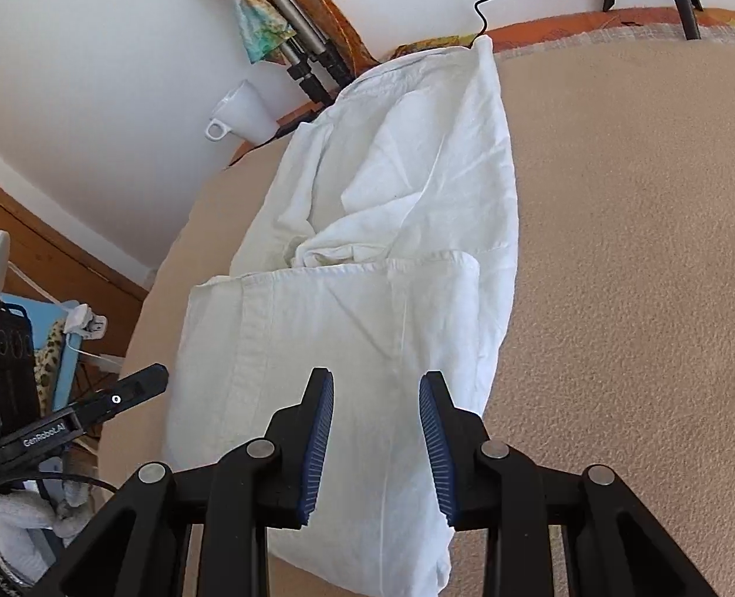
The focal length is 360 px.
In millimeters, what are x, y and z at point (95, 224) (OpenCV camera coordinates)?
(-1197, -315, 1242)

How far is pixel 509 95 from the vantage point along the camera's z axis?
239 mm

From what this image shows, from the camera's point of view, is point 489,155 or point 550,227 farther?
point 489,155

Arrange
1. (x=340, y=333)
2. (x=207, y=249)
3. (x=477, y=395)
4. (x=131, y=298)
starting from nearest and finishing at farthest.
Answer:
(x=477, y=395) → (x=340, y=333) → (x=207, y=249) → (x=131, y=298)

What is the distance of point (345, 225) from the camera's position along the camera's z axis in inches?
8.55

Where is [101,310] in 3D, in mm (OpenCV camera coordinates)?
(-1179, 63, 1289)

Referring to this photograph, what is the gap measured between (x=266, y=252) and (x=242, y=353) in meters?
0.116

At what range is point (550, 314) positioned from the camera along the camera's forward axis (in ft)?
0.502

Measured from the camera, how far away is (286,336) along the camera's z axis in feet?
0.601

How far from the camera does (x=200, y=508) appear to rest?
0.065 m

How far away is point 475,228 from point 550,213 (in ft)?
0.144

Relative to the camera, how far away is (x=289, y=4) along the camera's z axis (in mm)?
308

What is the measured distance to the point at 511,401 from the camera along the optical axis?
0.146 meters

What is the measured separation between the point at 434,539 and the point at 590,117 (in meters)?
0.253

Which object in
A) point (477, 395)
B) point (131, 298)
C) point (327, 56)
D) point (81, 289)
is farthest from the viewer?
point (131, 298)

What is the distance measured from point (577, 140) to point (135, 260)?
5.946 feet

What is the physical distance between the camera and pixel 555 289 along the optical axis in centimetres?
15.6

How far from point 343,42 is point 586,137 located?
12.53 inches

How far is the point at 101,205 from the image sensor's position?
1.051 meters

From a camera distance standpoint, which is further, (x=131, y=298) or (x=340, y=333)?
(x=131, y=298)

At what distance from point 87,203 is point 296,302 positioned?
1.416 metres

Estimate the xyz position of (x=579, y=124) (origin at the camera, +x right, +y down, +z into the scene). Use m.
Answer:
(0.138, -0.113, 0.187)

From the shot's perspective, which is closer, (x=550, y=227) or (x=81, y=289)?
(x=550, y=227)
